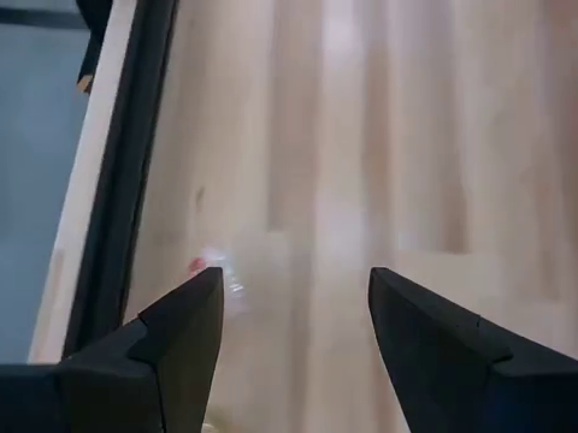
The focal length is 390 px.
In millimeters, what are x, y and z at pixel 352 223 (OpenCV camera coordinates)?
(35, 4, 223)

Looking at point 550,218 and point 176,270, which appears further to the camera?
point 550,218

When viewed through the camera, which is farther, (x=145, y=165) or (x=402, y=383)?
(x=145, y=165)

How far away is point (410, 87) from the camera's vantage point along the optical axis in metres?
0.253

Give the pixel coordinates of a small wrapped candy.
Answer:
(213, 261)

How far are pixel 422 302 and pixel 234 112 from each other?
0.185 meters

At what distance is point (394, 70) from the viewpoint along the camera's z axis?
0.256 meters

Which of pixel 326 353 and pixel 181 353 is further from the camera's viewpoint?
pixel 326 353

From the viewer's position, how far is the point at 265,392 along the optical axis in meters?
0.193

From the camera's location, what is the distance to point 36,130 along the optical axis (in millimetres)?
1131

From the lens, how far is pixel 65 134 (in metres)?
1.133

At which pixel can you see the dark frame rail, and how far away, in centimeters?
[119, 181], 20.8 centimeters

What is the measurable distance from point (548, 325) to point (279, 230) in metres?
0.152

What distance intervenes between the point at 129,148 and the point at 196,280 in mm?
149

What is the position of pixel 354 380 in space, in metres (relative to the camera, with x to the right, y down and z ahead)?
(0.033, 0.083, 0.198)

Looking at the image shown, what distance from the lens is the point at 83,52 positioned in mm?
1226

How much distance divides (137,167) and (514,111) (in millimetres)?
233

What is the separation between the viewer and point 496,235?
228 mm

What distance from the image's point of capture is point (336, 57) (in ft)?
0.838
